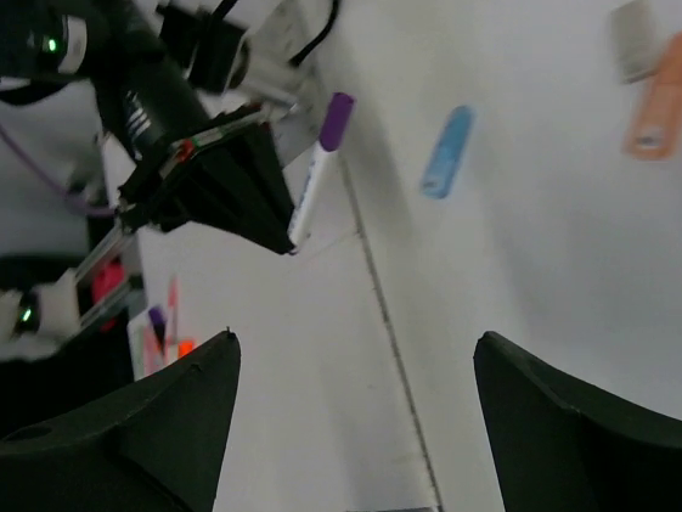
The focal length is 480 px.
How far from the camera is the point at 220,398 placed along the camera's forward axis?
129 millimetres

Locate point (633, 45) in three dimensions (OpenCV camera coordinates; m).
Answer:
(0.210, -0.151, 0.333)

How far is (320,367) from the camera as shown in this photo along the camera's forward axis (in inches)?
21.58

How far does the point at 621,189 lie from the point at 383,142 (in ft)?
0.782

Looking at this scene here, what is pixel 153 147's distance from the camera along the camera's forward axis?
31.5 centimetres

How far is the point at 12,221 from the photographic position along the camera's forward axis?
4.999ft

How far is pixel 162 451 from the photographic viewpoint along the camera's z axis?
0.298 feet

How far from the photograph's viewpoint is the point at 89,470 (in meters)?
0.067

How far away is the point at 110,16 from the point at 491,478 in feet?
1.468

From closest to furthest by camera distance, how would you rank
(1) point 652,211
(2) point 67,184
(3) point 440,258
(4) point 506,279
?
(1) point 652,211
(4) point 506,279
(3) point 440,258
(2) point 67,184

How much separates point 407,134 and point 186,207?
0.242m

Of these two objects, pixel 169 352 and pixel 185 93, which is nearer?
pixel 185 93

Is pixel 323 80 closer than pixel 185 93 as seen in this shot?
No

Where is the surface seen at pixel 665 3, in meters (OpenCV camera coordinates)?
(0.228, -0.178, 0.327)

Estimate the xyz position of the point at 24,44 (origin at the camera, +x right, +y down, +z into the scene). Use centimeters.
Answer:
(-16.1, -10.8, 25.4)

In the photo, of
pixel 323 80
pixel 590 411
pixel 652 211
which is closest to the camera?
pixel 590 411

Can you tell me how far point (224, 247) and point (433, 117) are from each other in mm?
369

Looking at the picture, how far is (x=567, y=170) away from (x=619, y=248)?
0.073m

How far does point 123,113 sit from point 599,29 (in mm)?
351

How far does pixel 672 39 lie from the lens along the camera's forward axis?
1.049ft

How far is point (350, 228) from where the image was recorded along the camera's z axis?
0.525m

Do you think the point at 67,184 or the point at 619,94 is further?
the point at 67,184

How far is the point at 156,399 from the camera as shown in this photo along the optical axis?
9.2 centimetres
